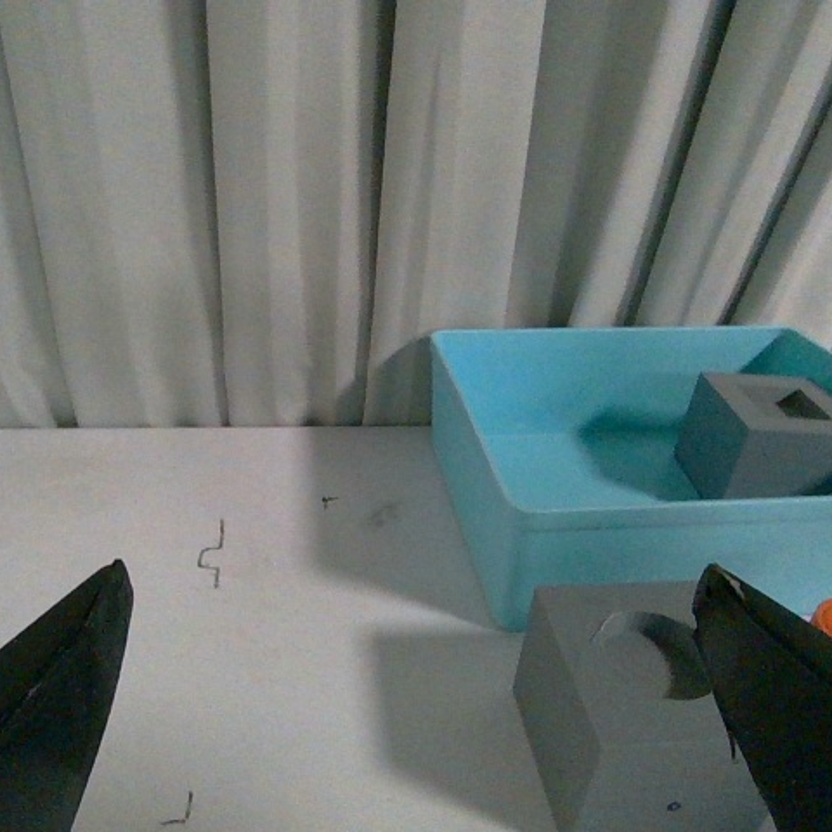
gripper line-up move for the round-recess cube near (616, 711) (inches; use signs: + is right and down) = [4.2, 6.8]
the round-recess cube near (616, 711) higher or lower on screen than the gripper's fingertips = lower
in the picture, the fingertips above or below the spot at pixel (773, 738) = above
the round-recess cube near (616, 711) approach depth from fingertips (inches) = 4.3
